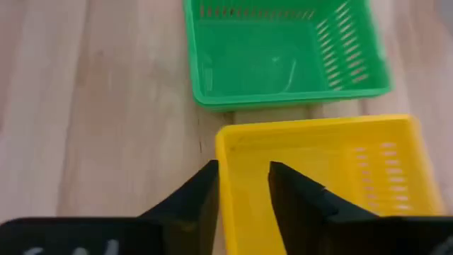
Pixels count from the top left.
What side-to-side motion aligns the claw with the yellow basket near (x=359, y=154)?
Answer: 4.6 in to the right, approximately.
State the distance between the gripper fingertips and the green basket near (x=282, y=52).
Answer: I estimate 6.7 in.
Forward distance along the tool axis, fingertips to the yellow basket near (x=359, y=154)?
Answer: Roughly 3.9 in ahead of the tips.
